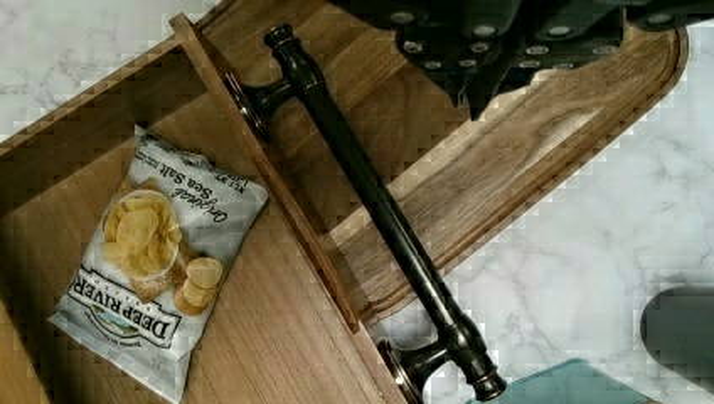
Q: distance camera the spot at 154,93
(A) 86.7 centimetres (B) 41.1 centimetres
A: (B)
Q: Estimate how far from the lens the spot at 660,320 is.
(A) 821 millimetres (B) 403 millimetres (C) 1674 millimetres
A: (B)
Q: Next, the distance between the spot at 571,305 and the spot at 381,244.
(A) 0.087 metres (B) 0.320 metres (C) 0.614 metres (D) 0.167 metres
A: (D)
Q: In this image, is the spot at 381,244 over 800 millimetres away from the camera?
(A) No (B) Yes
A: (A)
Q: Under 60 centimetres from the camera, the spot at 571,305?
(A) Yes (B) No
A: (A)
